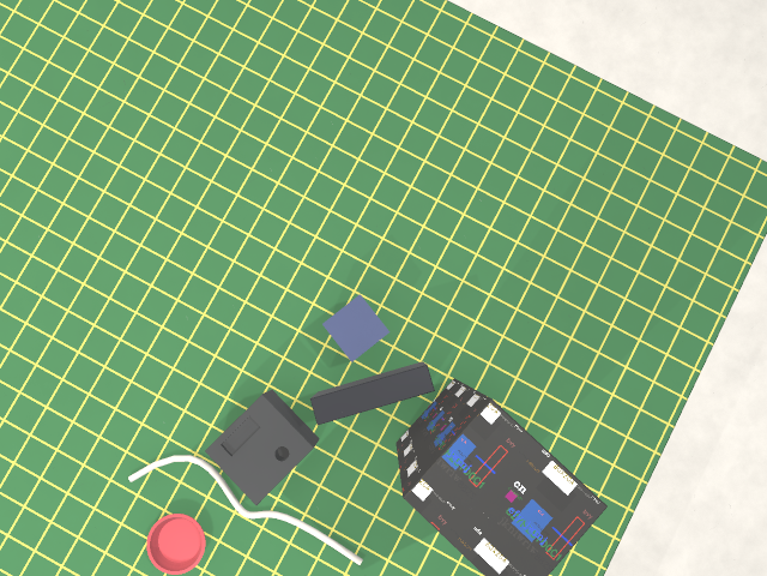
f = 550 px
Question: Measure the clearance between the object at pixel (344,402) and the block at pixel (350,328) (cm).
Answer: 1.9

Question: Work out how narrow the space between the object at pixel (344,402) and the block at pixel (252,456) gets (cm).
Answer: 1.8

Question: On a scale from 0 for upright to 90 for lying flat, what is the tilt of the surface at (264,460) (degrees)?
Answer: 90

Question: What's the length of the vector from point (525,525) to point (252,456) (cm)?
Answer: 24.1

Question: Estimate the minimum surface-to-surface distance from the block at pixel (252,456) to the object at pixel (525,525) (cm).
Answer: 7.1

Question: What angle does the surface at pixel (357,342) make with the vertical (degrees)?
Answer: 90

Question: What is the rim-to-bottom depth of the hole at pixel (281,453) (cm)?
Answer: 1.4

